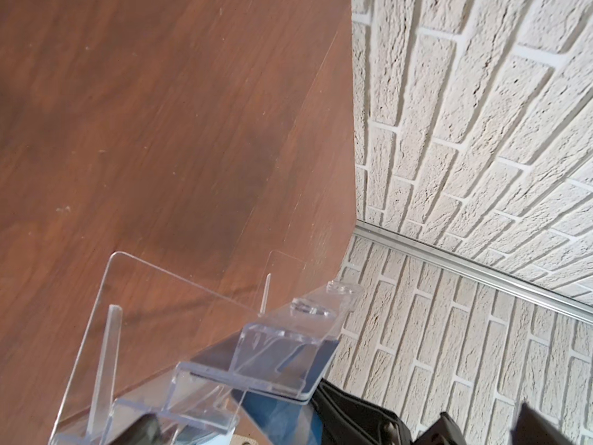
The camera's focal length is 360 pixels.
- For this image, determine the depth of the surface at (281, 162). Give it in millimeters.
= 313
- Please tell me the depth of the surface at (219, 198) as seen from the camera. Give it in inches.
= 9.4
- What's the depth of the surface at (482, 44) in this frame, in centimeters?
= 33.2
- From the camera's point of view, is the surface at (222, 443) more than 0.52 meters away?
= no
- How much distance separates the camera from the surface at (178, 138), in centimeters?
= 18.4
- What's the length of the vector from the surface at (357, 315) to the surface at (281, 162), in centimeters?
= 63.2
